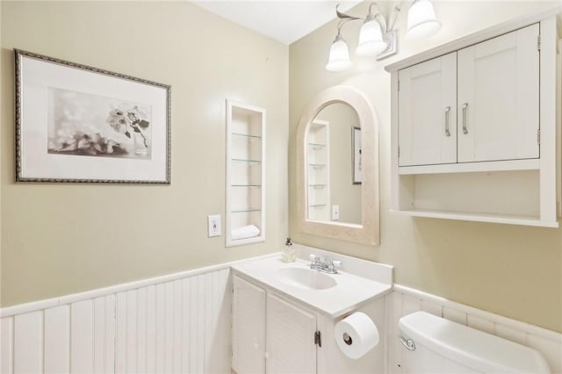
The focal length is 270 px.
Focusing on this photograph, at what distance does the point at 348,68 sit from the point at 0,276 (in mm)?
2061

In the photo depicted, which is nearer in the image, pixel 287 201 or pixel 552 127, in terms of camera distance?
pixel 552 127

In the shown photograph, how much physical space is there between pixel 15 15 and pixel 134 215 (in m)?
1.01

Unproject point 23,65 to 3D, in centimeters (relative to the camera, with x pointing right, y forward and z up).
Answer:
(-112, 118, 53)

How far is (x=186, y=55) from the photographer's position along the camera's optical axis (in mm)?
1670

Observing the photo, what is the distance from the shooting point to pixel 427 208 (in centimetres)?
137

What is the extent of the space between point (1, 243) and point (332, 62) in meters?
1.87

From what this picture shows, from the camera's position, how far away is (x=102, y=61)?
1386 mm

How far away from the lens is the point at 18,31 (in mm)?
1179

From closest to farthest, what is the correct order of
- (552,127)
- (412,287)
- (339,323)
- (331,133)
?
(552,127) → (339,323) → (412,287) → (331,133)

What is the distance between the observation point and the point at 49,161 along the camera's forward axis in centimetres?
125

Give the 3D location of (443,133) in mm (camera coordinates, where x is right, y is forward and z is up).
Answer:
(693, 1151, 226)

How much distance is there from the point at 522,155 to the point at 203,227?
1601mm

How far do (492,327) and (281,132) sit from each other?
5.56 ft

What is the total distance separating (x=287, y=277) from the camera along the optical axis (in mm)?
1847

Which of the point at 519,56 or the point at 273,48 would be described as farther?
the point at 273,48

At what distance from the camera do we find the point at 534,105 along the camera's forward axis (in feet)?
3.04

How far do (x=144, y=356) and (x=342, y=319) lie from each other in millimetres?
1122

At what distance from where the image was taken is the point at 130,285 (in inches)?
57.3

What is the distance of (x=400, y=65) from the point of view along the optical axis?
4.22 feet

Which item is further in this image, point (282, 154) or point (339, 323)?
point (282, 154)

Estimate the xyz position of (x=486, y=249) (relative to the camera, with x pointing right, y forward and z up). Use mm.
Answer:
(904, 1193, -277)

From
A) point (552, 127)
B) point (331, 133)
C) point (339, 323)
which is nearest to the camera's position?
point (552, 127)
